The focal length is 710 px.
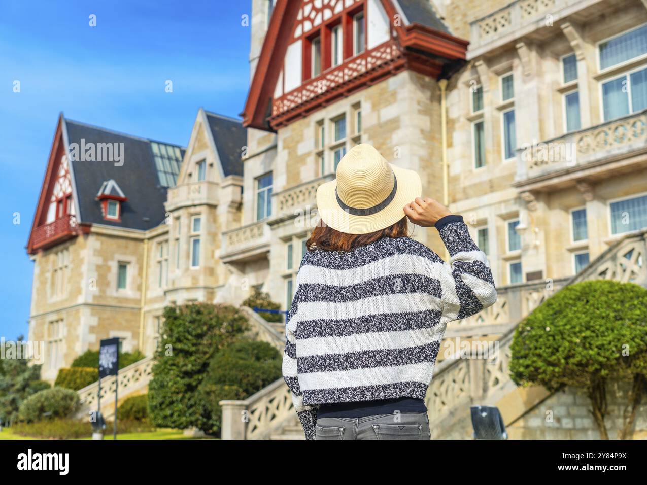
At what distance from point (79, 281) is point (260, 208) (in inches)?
467

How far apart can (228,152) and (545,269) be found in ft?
56.7

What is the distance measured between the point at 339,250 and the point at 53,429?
19.0m

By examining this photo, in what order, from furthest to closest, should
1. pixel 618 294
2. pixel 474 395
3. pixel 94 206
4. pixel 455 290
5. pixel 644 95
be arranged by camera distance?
pixel 94 206, pixel 644 95, pixel 474 395, pixel 618 294, pixel 455 290

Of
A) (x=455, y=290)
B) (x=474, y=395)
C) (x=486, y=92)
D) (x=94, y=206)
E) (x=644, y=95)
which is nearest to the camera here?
(x=455, y=290)

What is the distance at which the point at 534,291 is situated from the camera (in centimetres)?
1382

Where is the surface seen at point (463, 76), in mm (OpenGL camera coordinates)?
(3670, 4371, -18806)

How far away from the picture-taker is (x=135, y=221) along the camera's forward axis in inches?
1370

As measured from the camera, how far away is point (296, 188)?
21357 mm

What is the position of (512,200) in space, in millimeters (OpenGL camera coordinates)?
(4498, 998, -17042)

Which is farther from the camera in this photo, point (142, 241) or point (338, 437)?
point (142, 241)

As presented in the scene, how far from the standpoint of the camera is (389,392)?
8.88 ft

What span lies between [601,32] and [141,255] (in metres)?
24.5

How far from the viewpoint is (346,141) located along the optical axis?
67.3ft

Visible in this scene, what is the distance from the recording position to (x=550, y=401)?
11.1 m

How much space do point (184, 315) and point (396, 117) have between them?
749 cm

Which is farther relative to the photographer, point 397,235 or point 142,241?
point 142,241

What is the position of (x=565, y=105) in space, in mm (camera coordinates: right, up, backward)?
(5650, 3199, -16733)

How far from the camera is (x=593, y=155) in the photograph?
1478 cm

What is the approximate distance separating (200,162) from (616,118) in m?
19.6

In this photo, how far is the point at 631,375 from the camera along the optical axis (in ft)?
31.0

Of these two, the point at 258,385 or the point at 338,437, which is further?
the point at 258,385

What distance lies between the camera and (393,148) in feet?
61.8
